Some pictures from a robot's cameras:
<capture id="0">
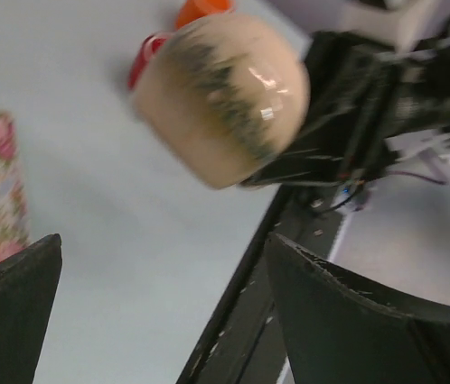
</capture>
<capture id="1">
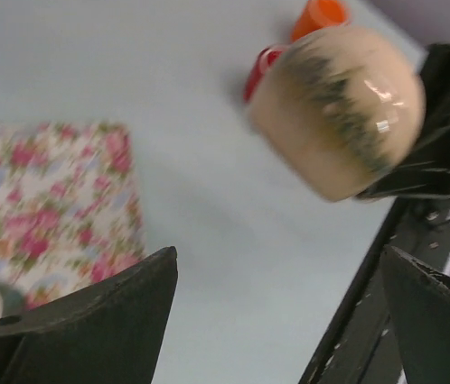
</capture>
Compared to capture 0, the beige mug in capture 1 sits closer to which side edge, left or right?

right

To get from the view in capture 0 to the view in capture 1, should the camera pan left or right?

left

